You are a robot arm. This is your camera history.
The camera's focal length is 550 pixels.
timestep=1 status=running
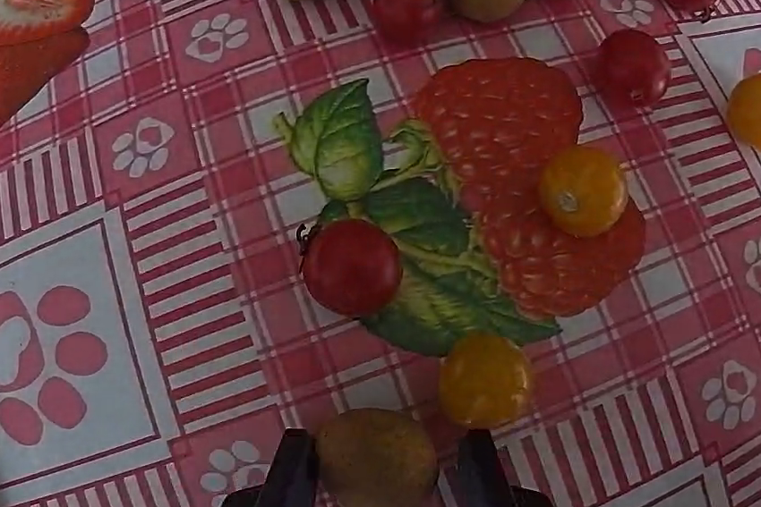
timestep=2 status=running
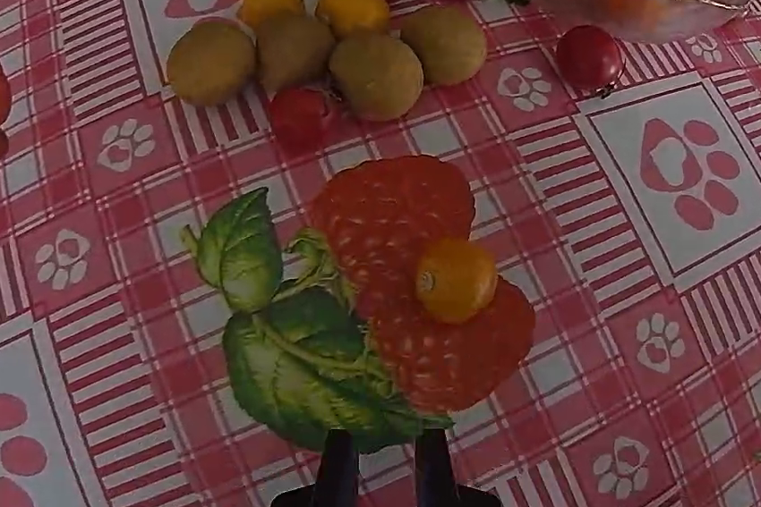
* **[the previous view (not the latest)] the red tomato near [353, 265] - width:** 0.9in
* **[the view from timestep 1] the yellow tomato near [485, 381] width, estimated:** 0.8in
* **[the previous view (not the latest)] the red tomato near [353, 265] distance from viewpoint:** 4.7in
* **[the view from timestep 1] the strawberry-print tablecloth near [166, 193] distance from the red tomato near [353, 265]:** 2.3in
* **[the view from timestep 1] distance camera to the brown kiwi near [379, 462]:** 4.4in
